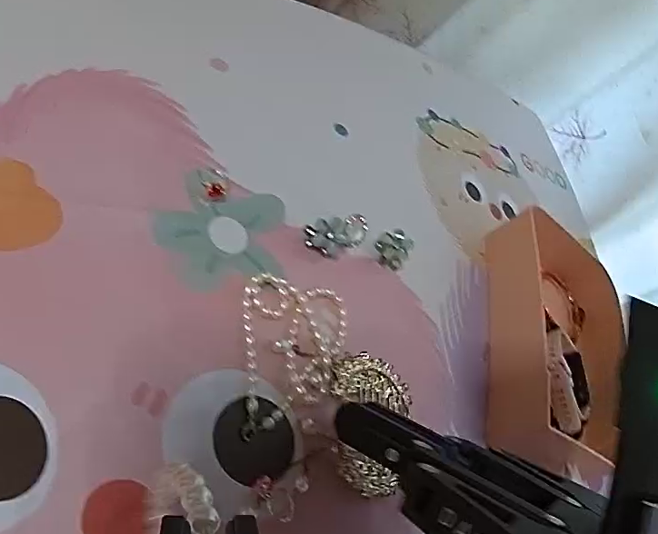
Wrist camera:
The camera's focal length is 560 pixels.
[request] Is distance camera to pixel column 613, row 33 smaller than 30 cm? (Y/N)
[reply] N
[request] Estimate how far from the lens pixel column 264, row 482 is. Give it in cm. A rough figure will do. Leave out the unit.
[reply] 23
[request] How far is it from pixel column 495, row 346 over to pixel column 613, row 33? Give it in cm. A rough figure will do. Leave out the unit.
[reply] 44
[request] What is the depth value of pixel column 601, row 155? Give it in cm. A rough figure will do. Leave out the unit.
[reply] 56
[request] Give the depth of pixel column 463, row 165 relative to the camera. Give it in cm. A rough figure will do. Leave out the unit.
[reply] 46
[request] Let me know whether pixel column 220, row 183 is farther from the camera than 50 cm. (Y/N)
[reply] N
